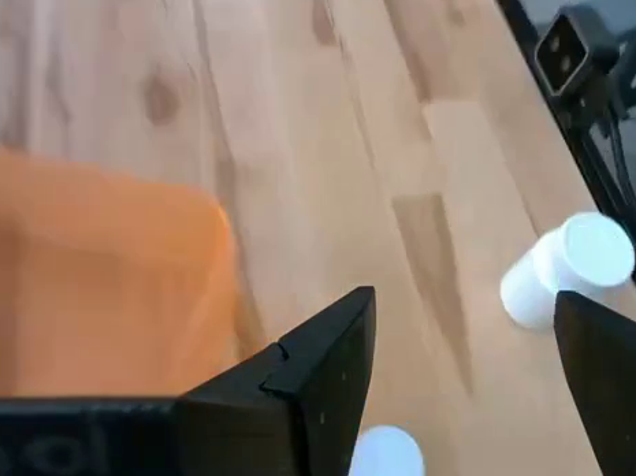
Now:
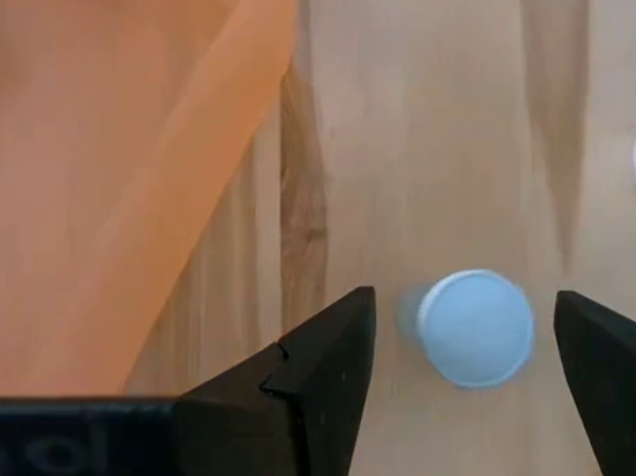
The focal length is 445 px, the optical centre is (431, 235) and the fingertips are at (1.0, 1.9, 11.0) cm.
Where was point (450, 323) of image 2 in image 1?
[367, 468]
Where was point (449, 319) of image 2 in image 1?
[364, 466]
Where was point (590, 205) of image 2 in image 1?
[477, 340]
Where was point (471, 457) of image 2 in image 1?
out of view
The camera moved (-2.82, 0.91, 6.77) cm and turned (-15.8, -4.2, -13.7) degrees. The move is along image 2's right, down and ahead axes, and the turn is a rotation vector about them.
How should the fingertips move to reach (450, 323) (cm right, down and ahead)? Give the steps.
In image 1: (367, 468)
Lens distortion: small
With the camera's turn undone = (367, 468) rotated by (15.8, 4.2, 13.7) degrees = (370, 312)
Parallax in x = 370 - 450 = -80 px
Pixels from centre = 370 - 431 = -61 px
Depth = (focal length * move right - pixels from centre * move ahead) / parallax = (445 * (-2.82) - (-61) * 6.77) / (-80) = (-1254.9 - (-412.97)) / (-80) = -841.93 / (-80) = 10.5 cm
Right of the camera = (x - centre x) * depth / focal length = (450 - 431) * 10.5 / 445 = 0.4 cm
Down from the camera = (y - centre y) * depth / focal length = (323 - 235) * 10.5 / 445 = 2.1 cm
Offset = (right, down, depth) - fingertips = (0.4, 2.1, 10.5) - (1.0, 1.9, 11.0) = (-0.6, 0.2, -0.5) cm
Between the fingers? yes
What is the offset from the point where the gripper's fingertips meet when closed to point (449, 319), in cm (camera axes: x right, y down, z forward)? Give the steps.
In image 1: (364, 466)
Lens distortion: small
With the camera's turn undone = (364, 466) rotated by (15.8, 4.2, 13.7) degrees = (368, 310)
Parallax in x = 368 - 449 = -81 px
Pixels from centre = 368 - 431 = -63 px
Depth = (focal length * move right - pixels from centre * move ahead) / parallax = (445 * (-2.82) - (-63) * 6.77) / (-81) = (-1254.9 - (-426.51)) / (-81) = -828.39 / (-81) = 10.2 cm
Right of the camera = (x - centre x) * depth / focal length = (449 - 431) * 10.2 / 445 = 0.4 cm
Down from the camera = (y - centre y) * depth / focal length = (319 - 235) * 10.2 / 445 = 1.9 cm
Offset = (right, down, depth) - fingertips = (0.4, 1.9, 10.2) - (1.0, 1.9, 11.0) = (-0.6, 0.0, -0.8) cm
Between the fingers? yes
